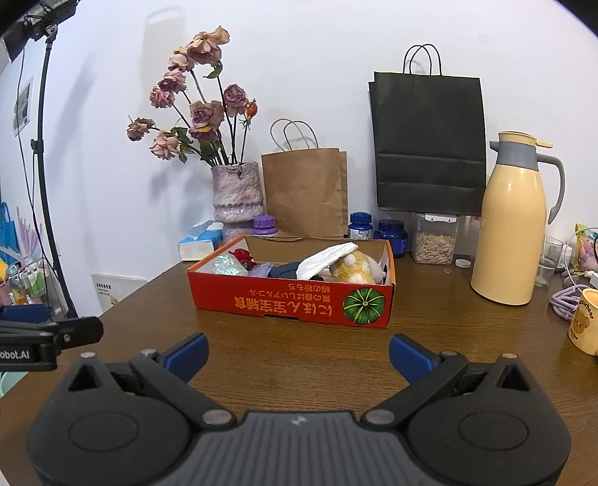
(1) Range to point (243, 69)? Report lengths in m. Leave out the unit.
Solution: 0.623
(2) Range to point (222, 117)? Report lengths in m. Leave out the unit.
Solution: 0.535
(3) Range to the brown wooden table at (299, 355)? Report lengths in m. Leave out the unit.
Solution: 0.340
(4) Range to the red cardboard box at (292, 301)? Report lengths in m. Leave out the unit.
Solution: 0.401
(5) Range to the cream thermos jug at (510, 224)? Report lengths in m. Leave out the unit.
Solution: 0.369
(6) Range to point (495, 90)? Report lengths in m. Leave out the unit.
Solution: 0.479
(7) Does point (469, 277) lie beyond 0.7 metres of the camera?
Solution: No
